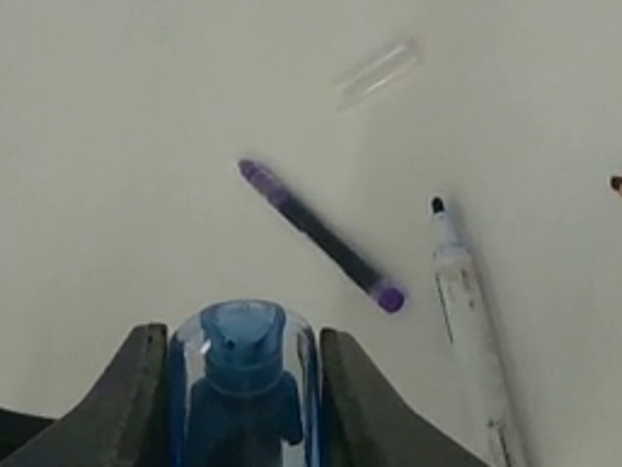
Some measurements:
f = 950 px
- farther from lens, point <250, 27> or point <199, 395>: point <250, 27>
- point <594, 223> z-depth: 0.334 m
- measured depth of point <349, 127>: 0.414 m
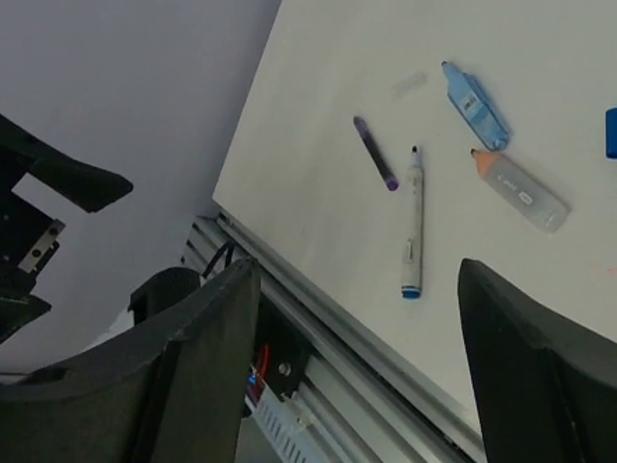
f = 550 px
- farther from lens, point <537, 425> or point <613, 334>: point <613, 334>
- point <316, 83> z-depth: 0.676 m
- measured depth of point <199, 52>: 0.823 m
